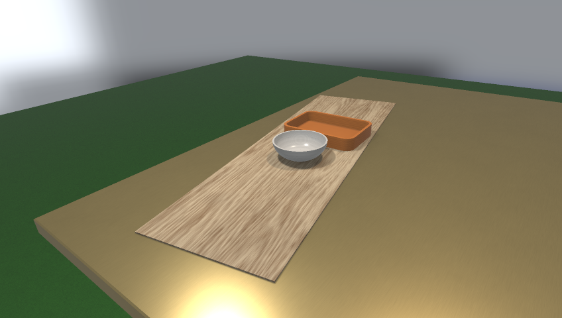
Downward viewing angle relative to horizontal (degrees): 26 degrees
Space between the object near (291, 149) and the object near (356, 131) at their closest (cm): 1.2 centimeters
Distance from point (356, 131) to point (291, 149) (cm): 16.4 centimeters
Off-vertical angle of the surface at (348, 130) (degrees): 88 degrees
